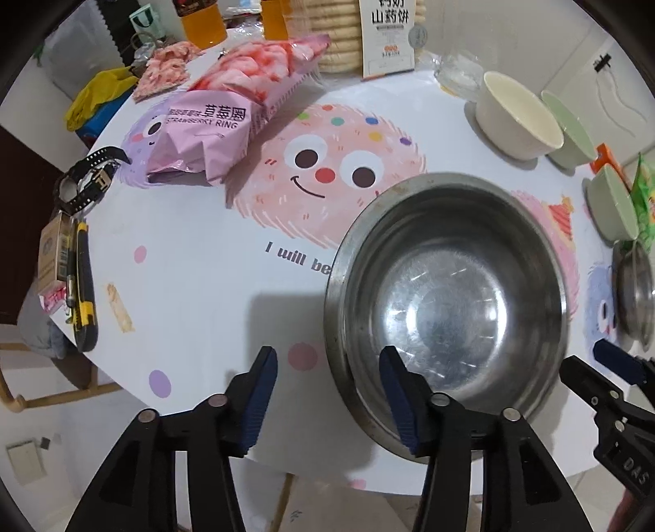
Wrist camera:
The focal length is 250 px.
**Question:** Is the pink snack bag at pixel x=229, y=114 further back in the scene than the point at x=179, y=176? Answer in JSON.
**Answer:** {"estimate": false}

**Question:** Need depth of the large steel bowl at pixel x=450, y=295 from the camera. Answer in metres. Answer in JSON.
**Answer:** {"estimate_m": 0.175}

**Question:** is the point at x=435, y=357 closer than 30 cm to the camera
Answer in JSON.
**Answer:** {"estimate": true}

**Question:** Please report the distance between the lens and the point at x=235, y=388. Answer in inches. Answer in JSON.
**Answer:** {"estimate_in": 3.2}

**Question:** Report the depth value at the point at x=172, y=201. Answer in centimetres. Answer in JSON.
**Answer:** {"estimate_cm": 18.5}

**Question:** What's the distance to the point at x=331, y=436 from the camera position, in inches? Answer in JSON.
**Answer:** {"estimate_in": 6.4}

